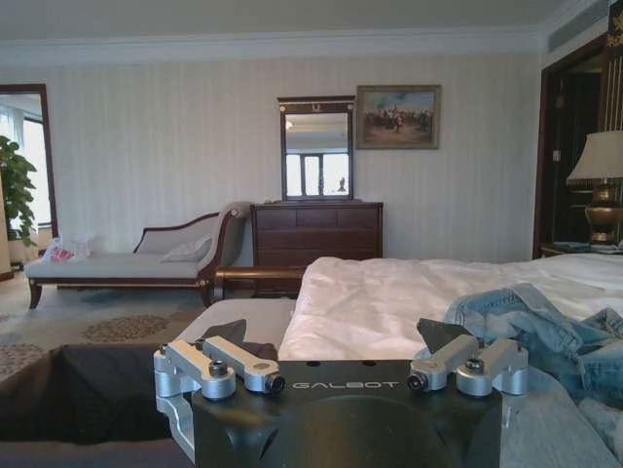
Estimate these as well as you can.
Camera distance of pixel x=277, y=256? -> approximately 3.45 m
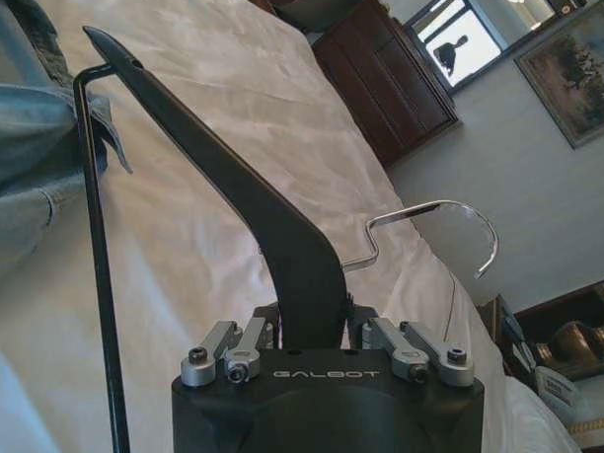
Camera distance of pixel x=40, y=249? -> approximately 0.38 m
